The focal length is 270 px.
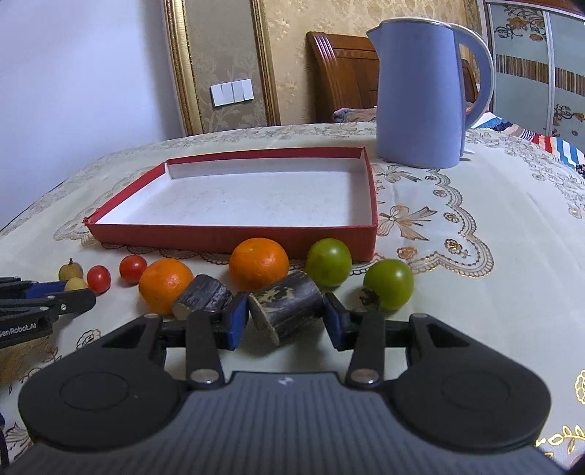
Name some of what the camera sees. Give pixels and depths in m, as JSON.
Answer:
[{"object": "empty red tray", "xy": [234, 234], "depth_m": 0.217}, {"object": "desk", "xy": [475, 292], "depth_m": 0.160}]

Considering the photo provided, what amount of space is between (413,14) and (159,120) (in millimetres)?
1774

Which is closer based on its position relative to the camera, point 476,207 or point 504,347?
point 504,347

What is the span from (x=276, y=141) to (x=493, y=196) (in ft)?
1.358

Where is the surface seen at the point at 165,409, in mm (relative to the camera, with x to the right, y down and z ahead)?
(-24, 36, 42)

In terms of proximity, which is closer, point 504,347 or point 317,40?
point 504,347

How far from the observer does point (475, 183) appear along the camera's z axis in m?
0.301

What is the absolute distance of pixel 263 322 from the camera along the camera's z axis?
126mm

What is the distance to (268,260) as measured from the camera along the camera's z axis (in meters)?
0.183

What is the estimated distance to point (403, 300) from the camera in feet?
0.507

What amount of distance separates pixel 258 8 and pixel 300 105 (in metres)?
0.511

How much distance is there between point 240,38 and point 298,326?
114.4 cm

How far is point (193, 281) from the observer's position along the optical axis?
172 mm

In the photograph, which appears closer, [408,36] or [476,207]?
[476,207]

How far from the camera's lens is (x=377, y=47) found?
34.1 centimetres

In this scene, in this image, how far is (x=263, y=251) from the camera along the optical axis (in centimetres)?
18.8

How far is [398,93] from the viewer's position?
1.106 ft

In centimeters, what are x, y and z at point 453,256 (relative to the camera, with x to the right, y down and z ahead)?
(14.1, 2.1, 19.5)
